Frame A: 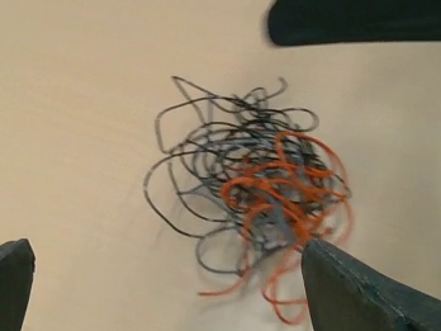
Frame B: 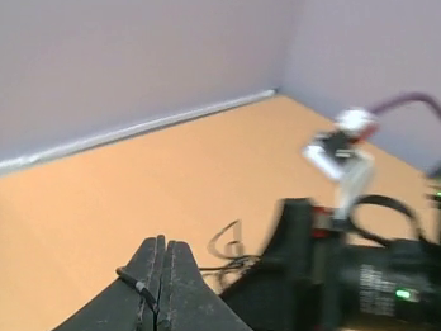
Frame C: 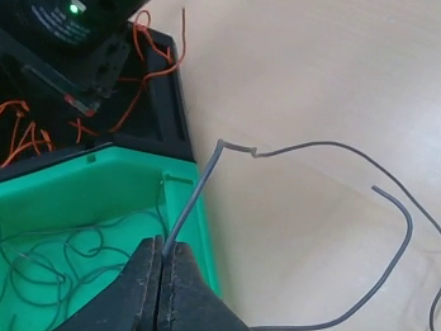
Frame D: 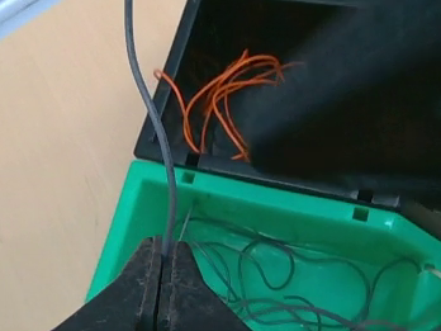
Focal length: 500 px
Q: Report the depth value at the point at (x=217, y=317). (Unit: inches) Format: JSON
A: {"answer_in": 3.4}
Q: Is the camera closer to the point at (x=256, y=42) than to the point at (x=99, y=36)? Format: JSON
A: {"answer": true}
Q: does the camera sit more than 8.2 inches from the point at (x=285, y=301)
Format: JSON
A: {"answer": true}
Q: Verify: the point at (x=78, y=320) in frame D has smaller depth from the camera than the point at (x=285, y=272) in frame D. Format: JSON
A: {"answer": true}
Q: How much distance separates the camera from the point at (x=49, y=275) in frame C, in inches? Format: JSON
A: {"answer_in": 14.4}
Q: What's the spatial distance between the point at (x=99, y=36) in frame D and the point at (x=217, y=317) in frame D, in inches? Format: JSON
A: {"answer_in": 14.1}
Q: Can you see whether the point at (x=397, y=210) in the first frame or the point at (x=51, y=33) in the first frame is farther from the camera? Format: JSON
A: {"answer": "point at (x=51, y=33) in the first frame"}
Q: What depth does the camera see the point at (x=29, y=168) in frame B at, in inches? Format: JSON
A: {"answer_in": 26.4}
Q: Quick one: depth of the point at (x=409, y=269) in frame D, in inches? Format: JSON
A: {"answer_in": 10.5}
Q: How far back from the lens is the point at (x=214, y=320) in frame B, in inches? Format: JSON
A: {"answer_in": 3.3}
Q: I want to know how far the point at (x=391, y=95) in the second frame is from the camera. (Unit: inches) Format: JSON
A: {"answer_in": 35.2}
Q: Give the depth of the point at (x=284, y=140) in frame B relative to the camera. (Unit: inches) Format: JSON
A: {"answer_in": 33.7}
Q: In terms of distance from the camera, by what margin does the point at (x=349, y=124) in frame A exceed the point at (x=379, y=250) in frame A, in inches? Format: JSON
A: {"answer_in": 2.1}
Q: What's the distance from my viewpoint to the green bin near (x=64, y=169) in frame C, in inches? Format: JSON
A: {"answer_in": 12.3}
